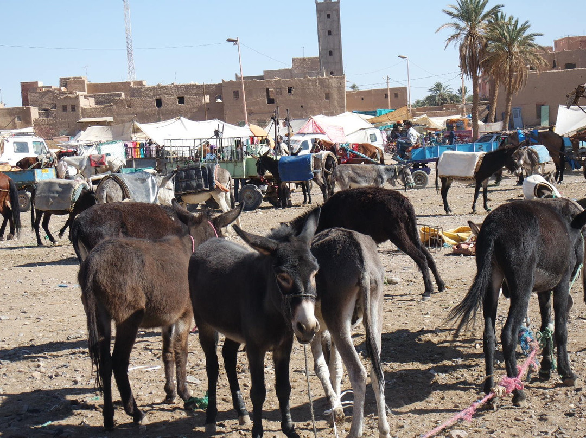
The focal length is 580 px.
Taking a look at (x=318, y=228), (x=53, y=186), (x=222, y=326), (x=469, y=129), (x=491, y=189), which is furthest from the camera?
(x=469, y=129)

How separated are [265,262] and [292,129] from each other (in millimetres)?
36401

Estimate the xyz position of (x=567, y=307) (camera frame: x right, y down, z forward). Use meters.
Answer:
(2.51, 0.81, 5.34)

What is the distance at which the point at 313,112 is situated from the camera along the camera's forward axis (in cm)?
5691

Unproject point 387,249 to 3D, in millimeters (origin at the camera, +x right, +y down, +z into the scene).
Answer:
(1864, 603, 11500)

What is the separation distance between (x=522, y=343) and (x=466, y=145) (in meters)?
20.1

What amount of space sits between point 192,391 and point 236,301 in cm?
161

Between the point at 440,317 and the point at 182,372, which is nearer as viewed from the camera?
the point at 182,372

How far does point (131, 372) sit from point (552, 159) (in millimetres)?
20850

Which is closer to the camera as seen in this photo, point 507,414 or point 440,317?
point 507,414

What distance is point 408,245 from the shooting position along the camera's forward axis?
7863mm

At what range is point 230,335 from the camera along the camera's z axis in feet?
13.6

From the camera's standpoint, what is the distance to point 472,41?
3909cm

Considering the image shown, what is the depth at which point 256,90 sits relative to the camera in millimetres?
57375

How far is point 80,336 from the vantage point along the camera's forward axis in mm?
7027

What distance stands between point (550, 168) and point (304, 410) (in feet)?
65.7

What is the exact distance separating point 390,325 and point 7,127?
59.1m

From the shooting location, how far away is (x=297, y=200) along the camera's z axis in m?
21.1

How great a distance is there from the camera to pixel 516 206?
16.2 feet

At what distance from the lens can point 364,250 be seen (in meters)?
4.17

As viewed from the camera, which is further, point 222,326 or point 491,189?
point 491,189

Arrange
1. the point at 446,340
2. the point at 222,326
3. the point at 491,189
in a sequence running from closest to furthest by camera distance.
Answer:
the point at 222,326 < the point at 446,340 < the point at 491,189

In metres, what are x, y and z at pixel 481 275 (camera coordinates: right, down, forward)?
(1.52, 0.45, 4.72)
